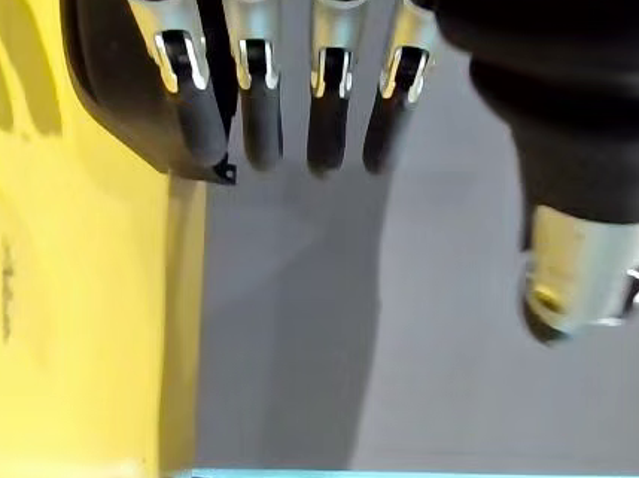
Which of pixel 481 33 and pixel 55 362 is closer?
pixel 481 33

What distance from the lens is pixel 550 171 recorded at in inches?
2.65

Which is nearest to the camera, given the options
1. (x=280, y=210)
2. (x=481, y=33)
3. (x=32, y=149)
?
(x=481, y=33)

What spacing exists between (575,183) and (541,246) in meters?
0.02

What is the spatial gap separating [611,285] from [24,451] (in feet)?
0.67

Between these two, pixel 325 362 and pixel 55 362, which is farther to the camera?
pixel 325 362

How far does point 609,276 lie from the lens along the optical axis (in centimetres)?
7.9

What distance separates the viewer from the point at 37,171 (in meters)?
0.17

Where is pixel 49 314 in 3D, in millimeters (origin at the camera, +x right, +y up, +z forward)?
(-112, -32, 188)

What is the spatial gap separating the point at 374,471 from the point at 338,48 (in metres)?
0.78

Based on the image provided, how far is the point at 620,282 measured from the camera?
8.0cm

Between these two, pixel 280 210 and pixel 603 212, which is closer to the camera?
pixel 603 212

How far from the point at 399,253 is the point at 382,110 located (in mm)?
580

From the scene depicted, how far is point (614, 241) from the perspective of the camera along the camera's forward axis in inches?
2.79

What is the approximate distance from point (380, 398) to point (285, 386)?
0.514 feet

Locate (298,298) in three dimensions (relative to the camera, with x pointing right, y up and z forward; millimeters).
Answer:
(-36, -93, 724)

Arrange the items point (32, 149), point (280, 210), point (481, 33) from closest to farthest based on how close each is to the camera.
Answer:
point (481, 33)
point (32, 149)
point (280, 210)

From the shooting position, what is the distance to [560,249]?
0.08 m

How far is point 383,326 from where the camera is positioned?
745 millimetres

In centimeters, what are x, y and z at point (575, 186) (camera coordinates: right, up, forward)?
(3.5, 0.7, 6.6)

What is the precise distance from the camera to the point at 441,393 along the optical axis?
2.530 ft

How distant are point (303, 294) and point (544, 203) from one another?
0.66 m

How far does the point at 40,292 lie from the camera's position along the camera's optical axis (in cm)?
17.9
